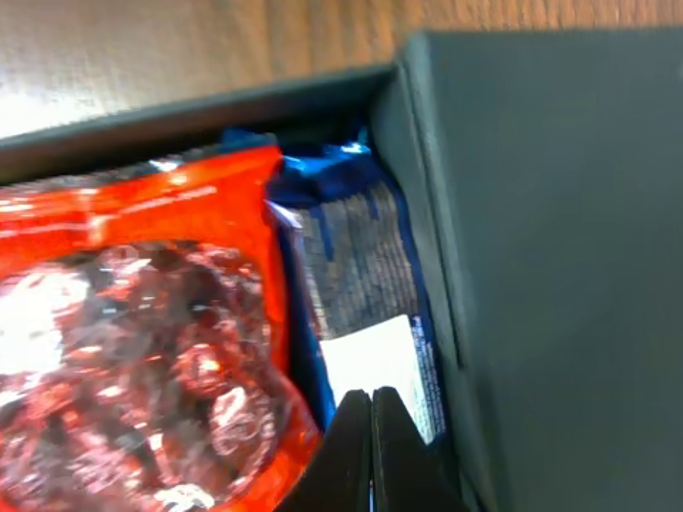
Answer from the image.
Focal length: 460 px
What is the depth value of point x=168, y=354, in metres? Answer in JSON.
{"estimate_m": 0.127}
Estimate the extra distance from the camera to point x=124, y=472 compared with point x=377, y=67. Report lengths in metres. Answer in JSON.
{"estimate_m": 0.027}
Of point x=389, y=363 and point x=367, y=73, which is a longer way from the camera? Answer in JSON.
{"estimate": "point x=389, y=363"}
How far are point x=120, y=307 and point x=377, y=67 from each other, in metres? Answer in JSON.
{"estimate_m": 0.089}
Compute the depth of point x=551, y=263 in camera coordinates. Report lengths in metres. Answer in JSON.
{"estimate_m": 0.121}
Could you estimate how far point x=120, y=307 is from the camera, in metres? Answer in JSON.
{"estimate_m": 0.124}
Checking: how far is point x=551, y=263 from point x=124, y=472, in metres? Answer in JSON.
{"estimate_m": 0.129}
